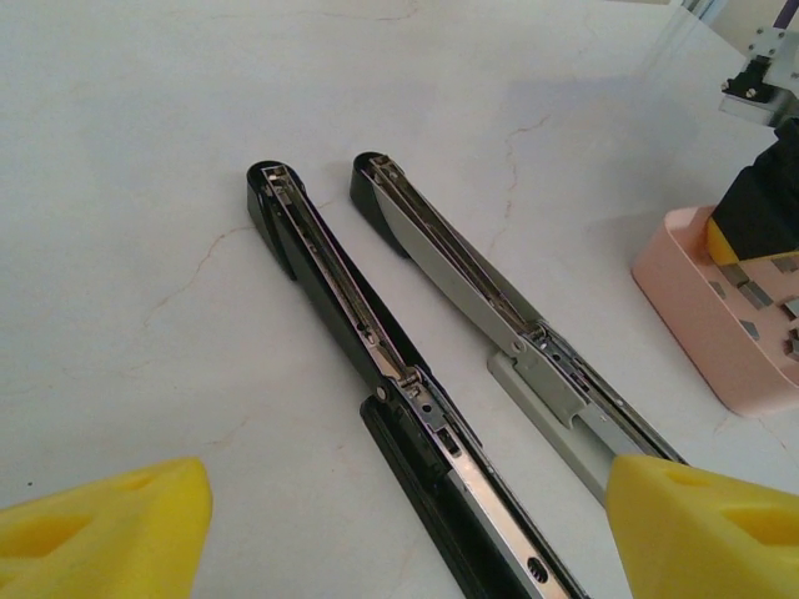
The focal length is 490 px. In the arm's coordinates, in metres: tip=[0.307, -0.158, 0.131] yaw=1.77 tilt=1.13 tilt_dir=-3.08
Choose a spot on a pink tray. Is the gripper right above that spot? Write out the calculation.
Pink tray: at (750, 373)
Spot straight below the gripper: (326, 578)
Gap right in the picture ≈ 0.214 m
Gap up in the picture ≈ 0.098 m
Picture right, in the arm's axes = (cos(yaw), sin(yaw)) = (cos(1.77), sin(1.77)) = (-0.198, 0.980)
Picture up, in the arm's axes = (-sin(yaw), cos(yaw)) = (-0.980, -0.198)
Move = gap right × picture right + gap up × picture up = 0.214 × (-0.198, 0.980) + 0.098 × (-0.980, -0.198) = (-0.138, 0.190) m
New position = tip + move = (0.307, -0.158) + (-0.138, 0.190) = (0.169, 0.032) m
Distance to move = √((-0.138)² + 0.190²) = 0.235 m
Lined up (within 0.02 m)? 0.235 ≥ 0.02, so no
